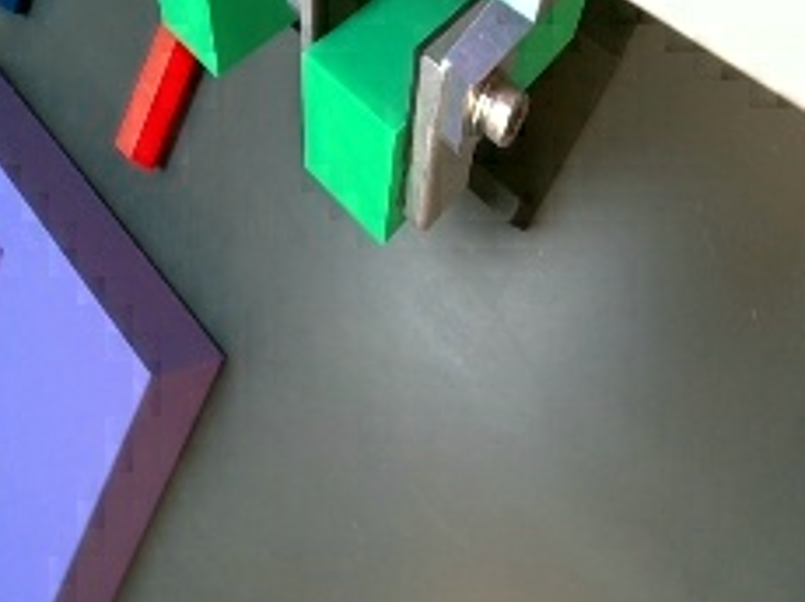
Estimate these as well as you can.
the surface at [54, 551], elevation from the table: 0.053 metres
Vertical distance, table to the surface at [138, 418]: 0.050 metres
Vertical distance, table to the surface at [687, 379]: 0.000 metres
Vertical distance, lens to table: 0.227 metres
